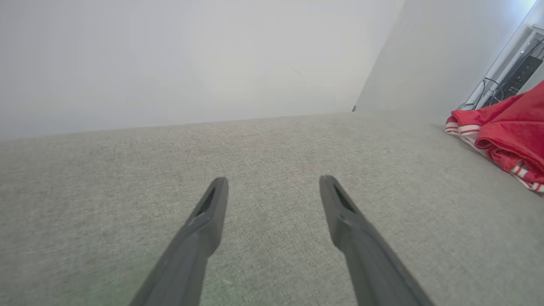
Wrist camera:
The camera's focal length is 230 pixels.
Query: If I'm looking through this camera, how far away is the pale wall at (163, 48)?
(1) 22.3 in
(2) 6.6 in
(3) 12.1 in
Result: (3) 12.1 in
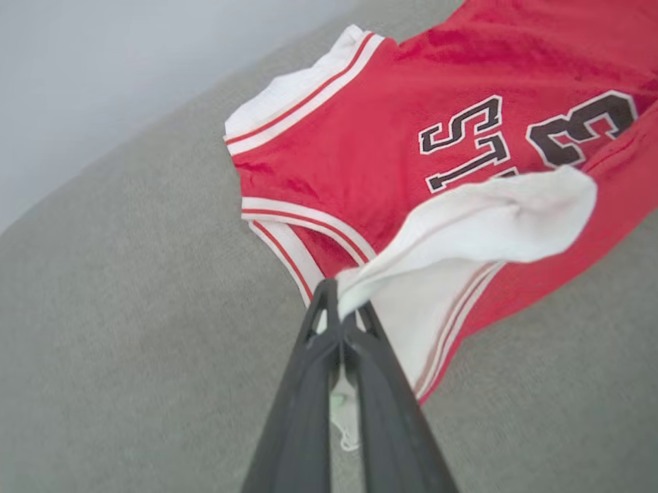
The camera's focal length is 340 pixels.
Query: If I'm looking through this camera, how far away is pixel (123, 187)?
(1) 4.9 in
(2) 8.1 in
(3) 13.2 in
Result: (3) 13.2 in
